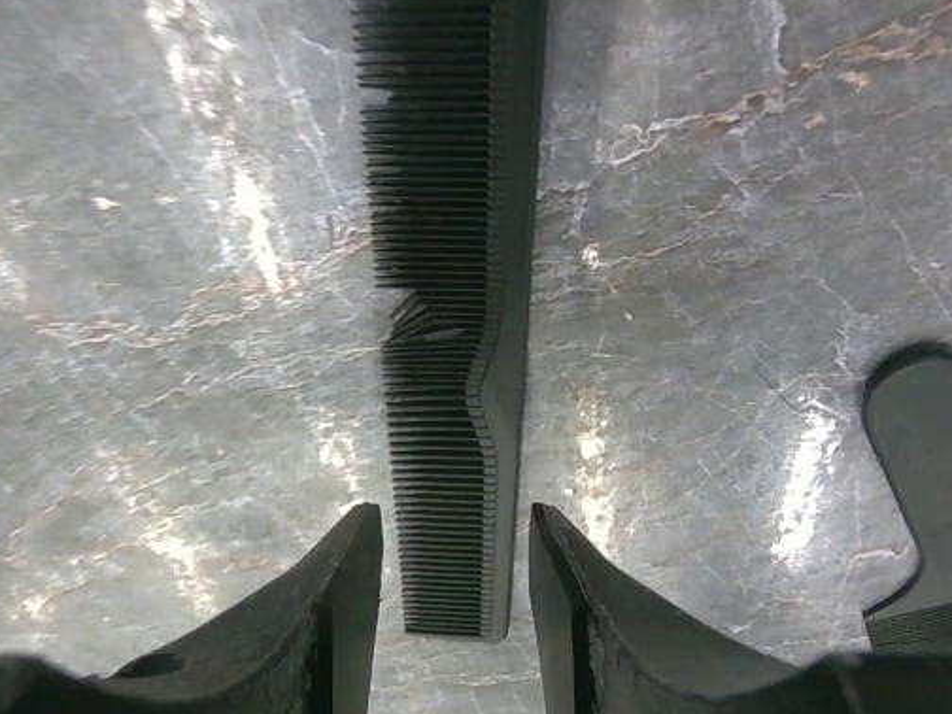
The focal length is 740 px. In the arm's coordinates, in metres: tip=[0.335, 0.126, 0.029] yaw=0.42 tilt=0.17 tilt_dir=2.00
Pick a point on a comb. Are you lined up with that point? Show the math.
Comb: at (450, 34)
Spot straight below the gripper: (455, 463)
Gap right in the picture ≈ 0.000 m
Gap up in the picture ≈ 0.085 m
Picture right, in the arm's axes = (cos(yaw), sin(yaw)) = (cos(0.42), sin(0.42)) = (0.913, 0.408)
Picture up, in the arm's axes = (-sin(yaw), cos(yaw)) = (-0.408, 0.913)
Move = gap right × picture right + gap up × picture up = 0.000 × (0.913, 0.408) + 0.085 × (-0.408, 0.913) = (-0.035, 0.078) m
Target = tip + move = (0.335, 0.126) + (-0.035, 0.078) = (0.300, 0.204) m
Distance to move = √((-0.035)² + 0.078²) = 0.085 m
Lined up (within 0.02 m)? 0.085 ≥ 0.02, so no
